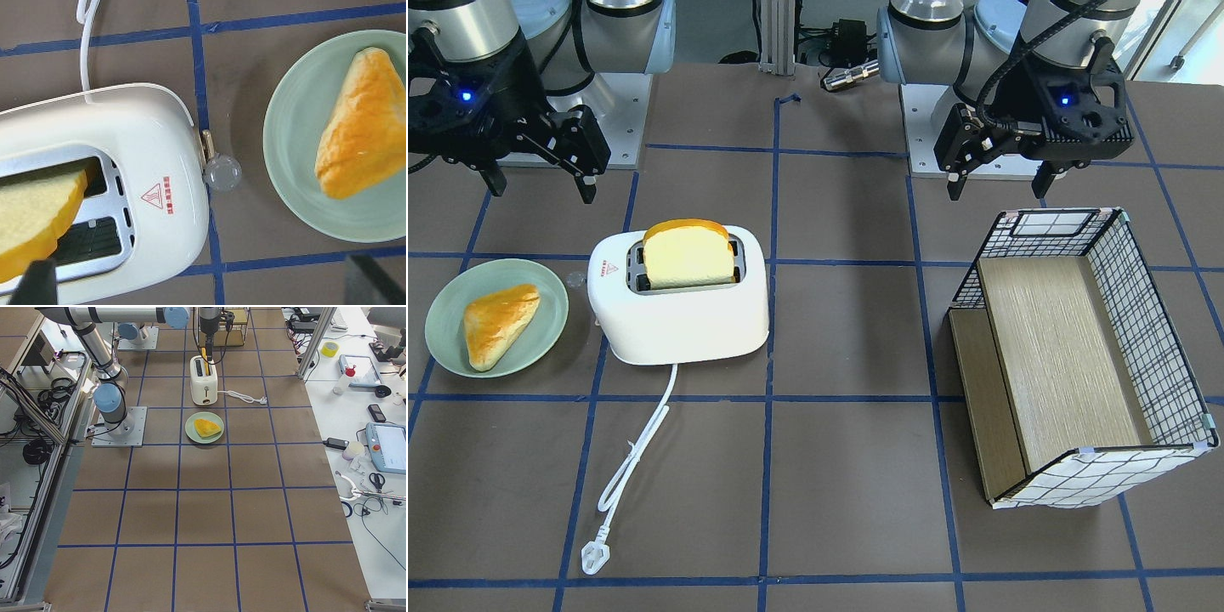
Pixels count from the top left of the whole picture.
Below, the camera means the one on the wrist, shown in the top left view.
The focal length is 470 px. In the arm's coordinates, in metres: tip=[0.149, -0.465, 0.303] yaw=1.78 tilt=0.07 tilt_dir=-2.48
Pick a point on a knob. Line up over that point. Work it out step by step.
Knob: at (223, 173)
Where the gripper would land: (188, 179)
Error right in the picture ≈ 0.025 m
Error up in the picture ≈ 0.001 m
Picture right, in the arm's axes = (cos(yaw), sin(yaw)) = (cos(1.78), sin(1.78)) = (-0.208, 0.978)
Picture up, in the arm's axes = (-sin(yaw), cos(yaw)) = (-0.978, -0.208)
Move = error right · picture right + error up · picture up = 0.025 · (-0.208, 0.978) + 0.001 · (-0.978, -0.208) = (-0.006, 0.024) m
New position = tip + move = (0.149, -0.465) + (-0.006, 0.024) = (0.143, -0.441) m
Distance to move = √((-0.006)² + 0.024²) = 0.025 m
Lined up already (within 0.02 m)? 0.025 ≥ 0.02, so no
